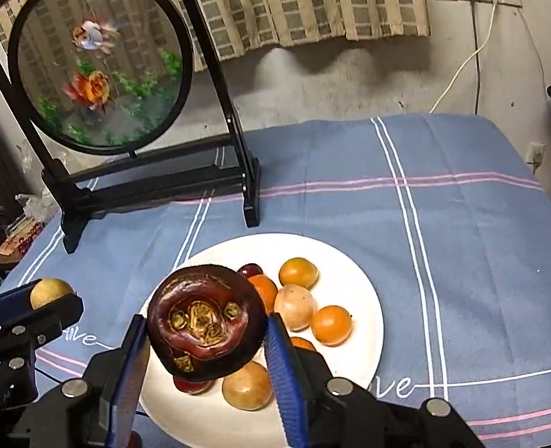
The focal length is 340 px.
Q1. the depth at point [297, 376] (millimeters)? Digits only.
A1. 83

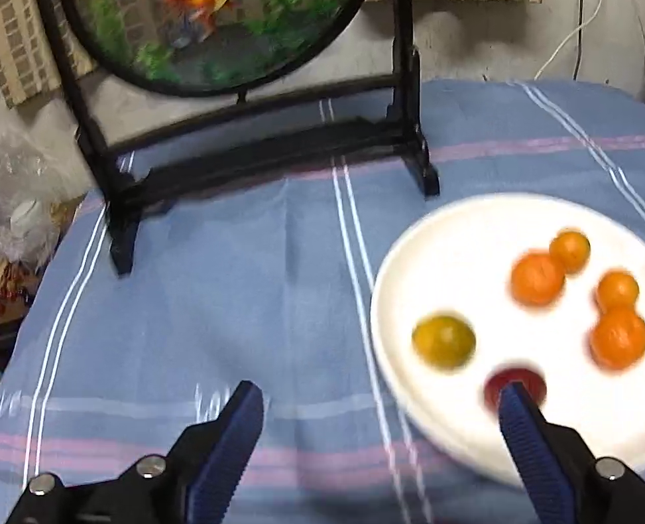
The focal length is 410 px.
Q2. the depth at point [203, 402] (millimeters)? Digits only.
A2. 276

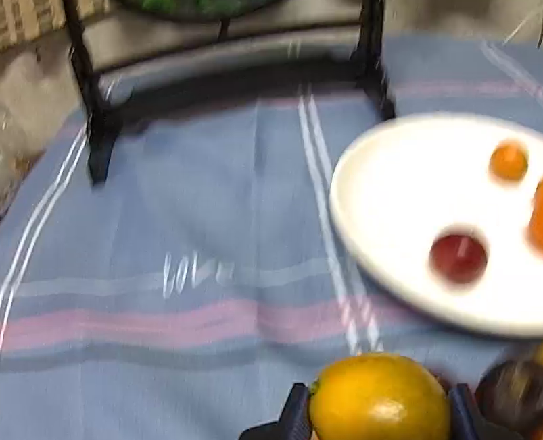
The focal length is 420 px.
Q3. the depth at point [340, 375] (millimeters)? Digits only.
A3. 105

